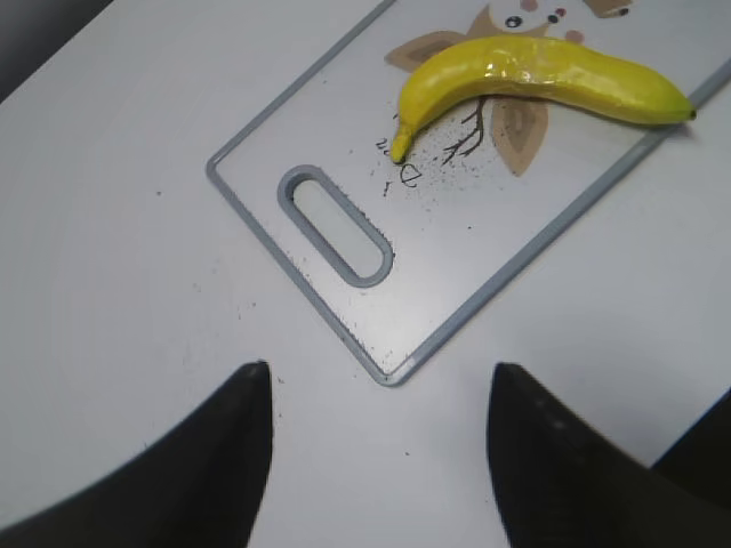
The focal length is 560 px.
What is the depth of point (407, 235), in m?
0.385
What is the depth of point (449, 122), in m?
0.398
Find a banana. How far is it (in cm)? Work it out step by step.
Location: (552, 69)
Edge pixels: (398, 106), (653, 69)
Size in pixels = sqrt((653 - 398)^2 + (106 - 69)^2) = 258 px
Real size ≈ 15.7 cm
Depth = focal length * real size / size in pixels = 560 * 15.7 / 258 = 34.1 cm
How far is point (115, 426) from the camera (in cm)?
40.8
